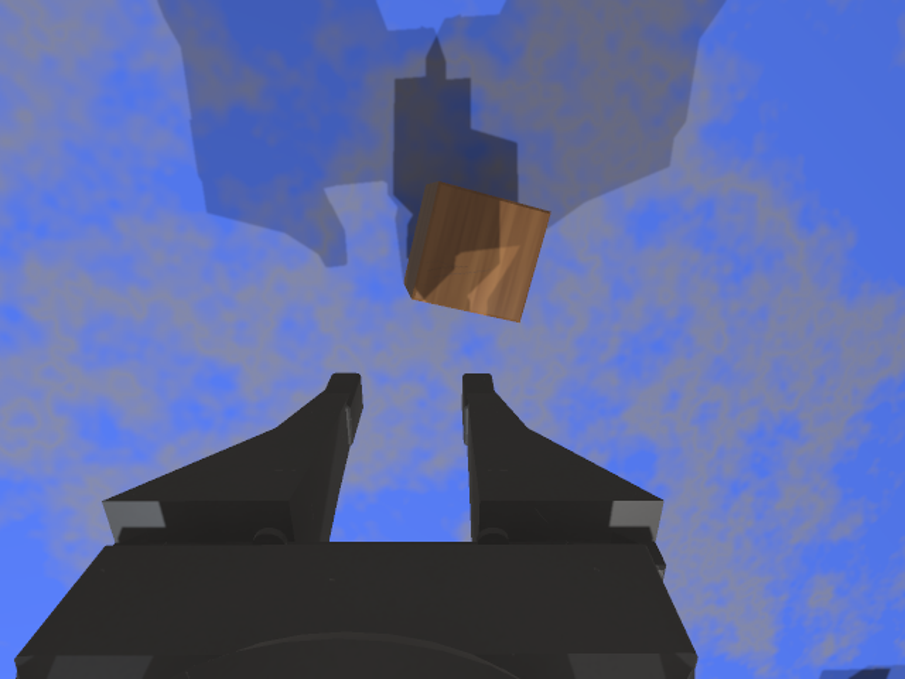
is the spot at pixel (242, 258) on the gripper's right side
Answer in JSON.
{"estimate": false}
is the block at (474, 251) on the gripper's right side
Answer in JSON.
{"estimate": true}
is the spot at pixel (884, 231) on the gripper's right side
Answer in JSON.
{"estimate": true}
